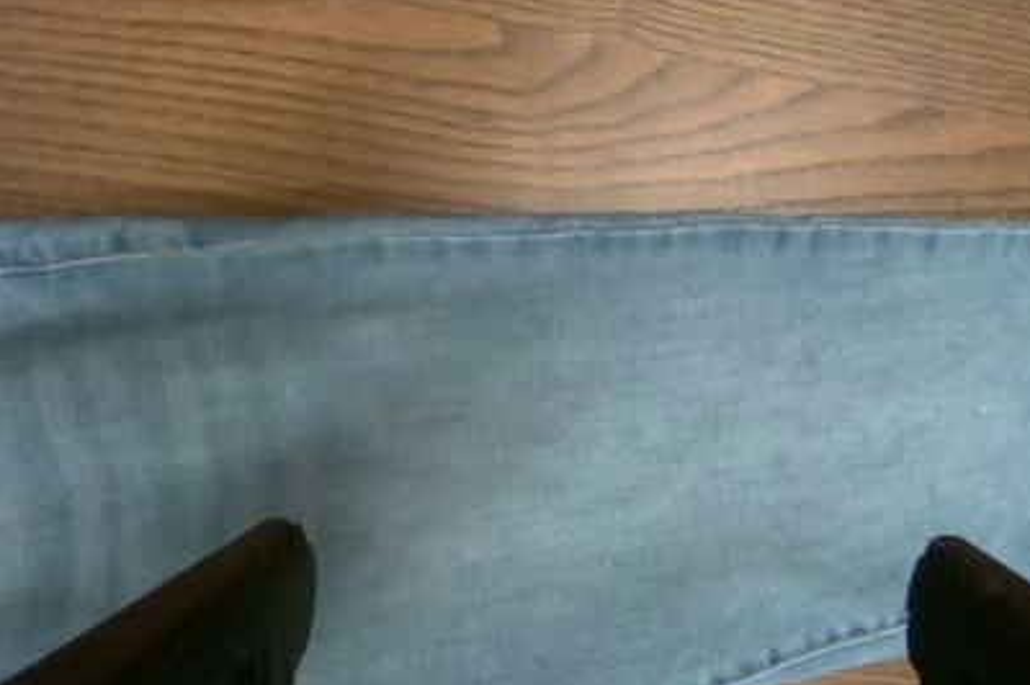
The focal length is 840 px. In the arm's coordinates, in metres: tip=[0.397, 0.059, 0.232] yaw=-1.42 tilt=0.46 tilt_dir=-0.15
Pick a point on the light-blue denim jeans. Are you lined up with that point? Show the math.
Light-blue denim jeans: pixel (619, 436)
Spot straight below the gripper: (525, 346)
Error right in the picture: about 0.038 m
Error up in the picture: about -0.036 m
Picture right, in the arm's axes = (cos(yaw), sin(yaw)) = (cos(-1.42), sin(-1.42)) = (0.150, -0.989)
Picture up, in the arm's axes = (-sin(yaw), cos(yaw)) = (0.989, 0.150)
Move = error right * picture right + error up * picture up = 0.038 * (0.150, -0.989) + (-0.036) * (0.989, 0.150) = (-0.030, -0.043) m
New position = tip + move = (0.397, 0.059) + (-0.030, -0.043) = (0.367, 0.016) m
Length of the move = sqrt((-0.030)^2 + (-0.043)^2) = 0.052 m
Lined up (within 0.02 m)? 0.052 >= 0.02, so no
